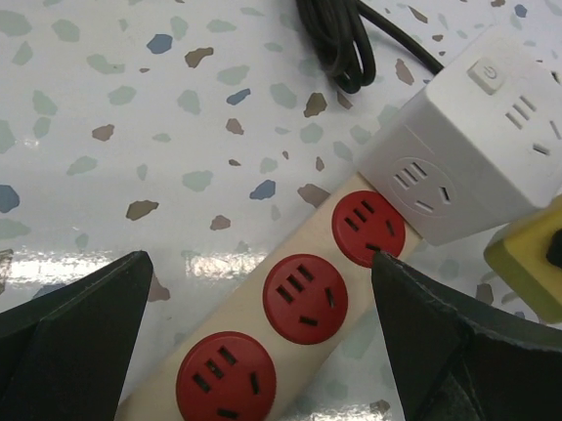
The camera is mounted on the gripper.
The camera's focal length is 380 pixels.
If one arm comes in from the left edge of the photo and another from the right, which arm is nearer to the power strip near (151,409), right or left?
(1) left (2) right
1
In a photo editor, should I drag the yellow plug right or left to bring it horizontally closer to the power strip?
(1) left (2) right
1
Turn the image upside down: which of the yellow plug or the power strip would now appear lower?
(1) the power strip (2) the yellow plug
2
